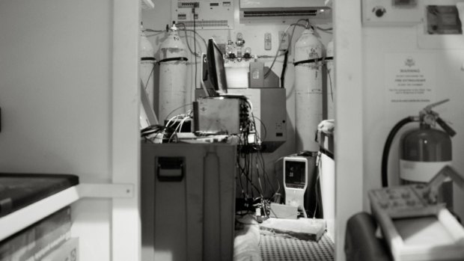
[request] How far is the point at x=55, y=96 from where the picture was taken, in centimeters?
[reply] 150.0 centimeters
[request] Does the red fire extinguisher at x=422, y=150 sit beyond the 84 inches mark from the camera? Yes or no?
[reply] no
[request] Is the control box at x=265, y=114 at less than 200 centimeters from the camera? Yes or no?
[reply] no
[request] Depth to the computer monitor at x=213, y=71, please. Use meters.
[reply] 1.971 meters
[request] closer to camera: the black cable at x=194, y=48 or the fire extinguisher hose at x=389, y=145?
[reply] the fire extinguisher hose
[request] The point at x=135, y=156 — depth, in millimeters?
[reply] 1477 millimeters
